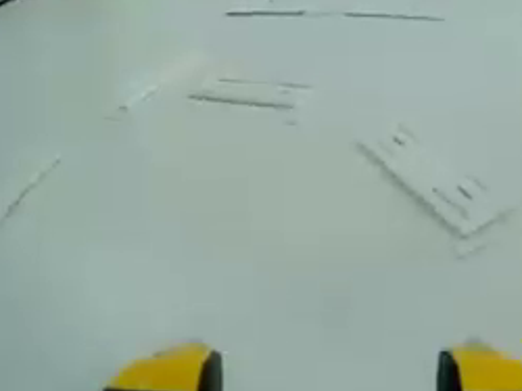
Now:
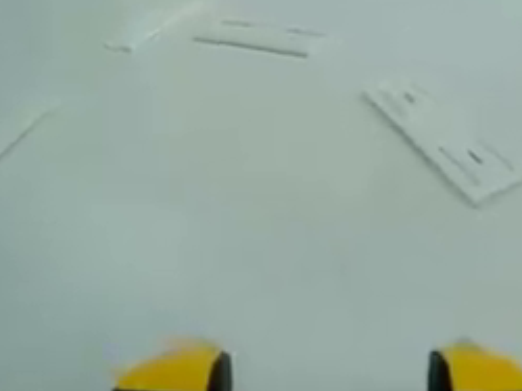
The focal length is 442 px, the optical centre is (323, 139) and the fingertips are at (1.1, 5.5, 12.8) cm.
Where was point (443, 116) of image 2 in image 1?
[433, 156]
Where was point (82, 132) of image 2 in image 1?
[82, 191]
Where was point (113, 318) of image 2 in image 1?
[118, 358]
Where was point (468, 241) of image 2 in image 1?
[461, 272]
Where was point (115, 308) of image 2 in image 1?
[120, 348]
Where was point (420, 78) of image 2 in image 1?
[408, 121]
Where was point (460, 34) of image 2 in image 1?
[443, 76]
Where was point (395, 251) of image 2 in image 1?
[391, 286]
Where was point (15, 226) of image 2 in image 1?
[23, 281]
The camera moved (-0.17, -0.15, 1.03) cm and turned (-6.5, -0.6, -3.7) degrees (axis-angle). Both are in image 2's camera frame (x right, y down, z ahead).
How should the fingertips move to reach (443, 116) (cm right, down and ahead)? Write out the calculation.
Same point in image 1: (433, 156)
Lens distortion: small
With the camera's turn undone = (433, 156) rotated by (6.5, 0.6, 3.7) degrees = (438, 113)
Disparity in x = 438 - 443 = -5 px, too small to triangulate
Depth by eye ~ 24.5 cm
Right of the camera ~ 6.9 cm
Down from the camera ~ -1.3 cm
Offset = (right, down, depth) - fingertips = (6.9, -1.3, 24.5) - (1.1, 5.5, 12.8) = (5.8, -6.8, 11.7) cm
Is that point where the fingertips would close? no
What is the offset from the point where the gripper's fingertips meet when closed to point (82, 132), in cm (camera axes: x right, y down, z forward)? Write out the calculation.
Same point in image 1: (82, 191)
Lens distortion: too large to triangulate
Depth by eye ~ 25.4 cm
Right of the camera ~ -15.4 cm
Down from the camera ~ -0.5 cm
Offset = (right, down, depth) - fingertips = (-15.4, -0.5, 25.4) - (1.1, 5.5, 12.8) = (-16.5, -6.0, 12.6) cm
Is that point where the fingertips would close? no
